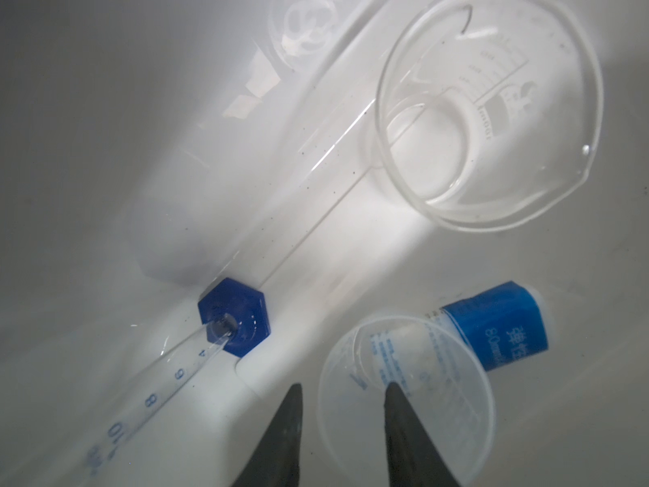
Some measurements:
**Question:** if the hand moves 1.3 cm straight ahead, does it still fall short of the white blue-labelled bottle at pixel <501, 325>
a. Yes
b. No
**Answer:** a

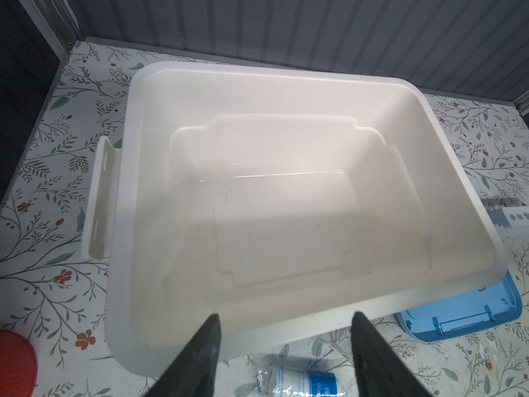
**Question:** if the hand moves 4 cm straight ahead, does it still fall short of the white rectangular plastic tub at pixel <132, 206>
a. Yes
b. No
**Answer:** a

